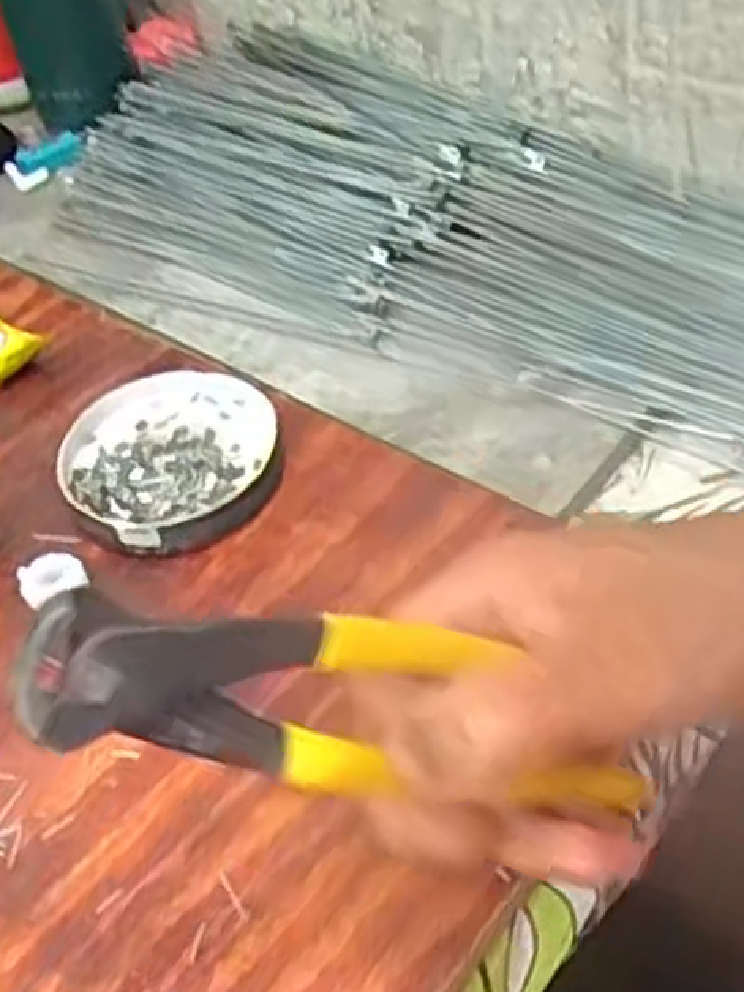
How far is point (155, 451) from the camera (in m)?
0.455
